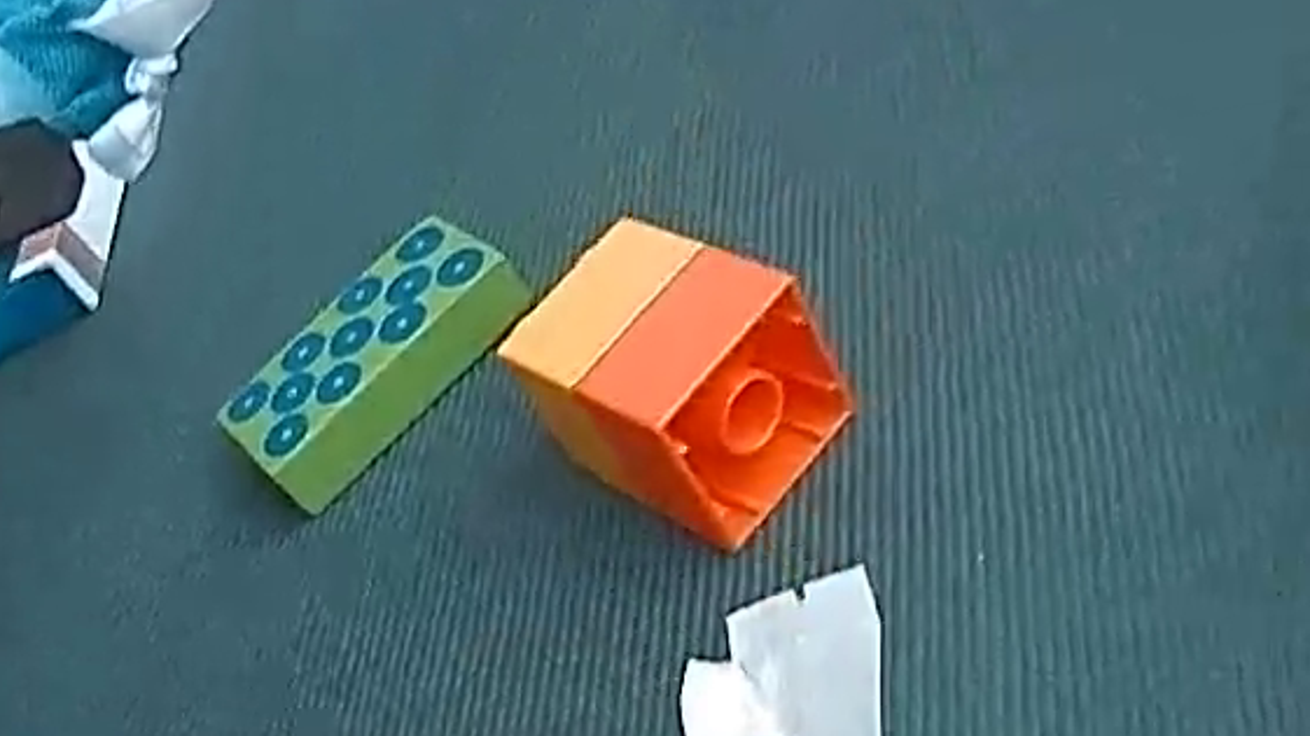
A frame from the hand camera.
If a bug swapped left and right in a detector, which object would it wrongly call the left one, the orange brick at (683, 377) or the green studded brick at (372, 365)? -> the orange brick
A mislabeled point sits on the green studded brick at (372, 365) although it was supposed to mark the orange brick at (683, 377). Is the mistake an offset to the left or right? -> left
